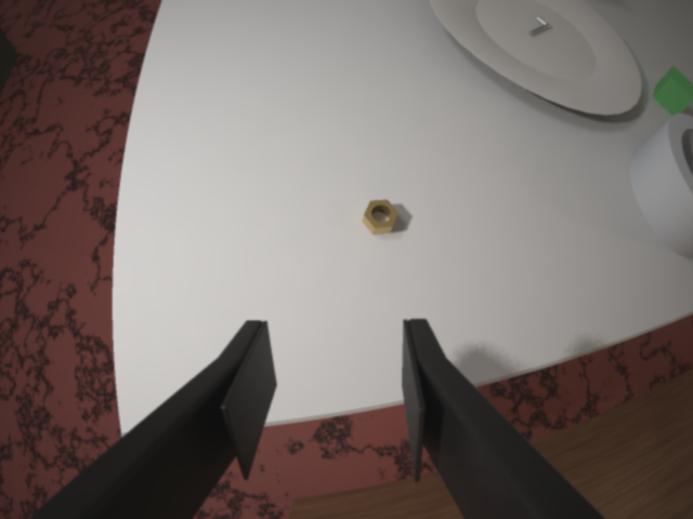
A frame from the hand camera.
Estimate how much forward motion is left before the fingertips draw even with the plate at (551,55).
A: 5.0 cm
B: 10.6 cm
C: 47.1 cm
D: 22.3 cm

D: 22.3 cm

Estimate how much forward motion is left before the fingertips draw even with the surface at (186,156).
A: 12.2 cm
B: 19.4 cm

A: 12.2 cm

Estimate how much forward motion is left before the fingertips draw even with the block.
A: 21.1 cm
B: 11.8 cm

A: 21.1 cm

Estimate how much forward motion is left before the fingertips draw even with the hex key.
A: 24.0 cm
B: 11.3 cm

A: 24.0 cm

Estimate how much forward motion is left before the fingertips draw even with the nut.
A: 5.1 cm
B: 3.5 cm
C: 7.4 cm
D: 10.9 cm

D: 10.9 cm

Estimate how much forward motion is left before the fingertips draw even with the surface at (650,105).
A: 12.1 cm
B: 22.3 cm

B: 22.3 cm

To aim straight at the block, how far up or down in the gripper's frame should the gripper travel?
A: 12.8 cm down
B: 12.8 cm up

B: 12.8 cm up

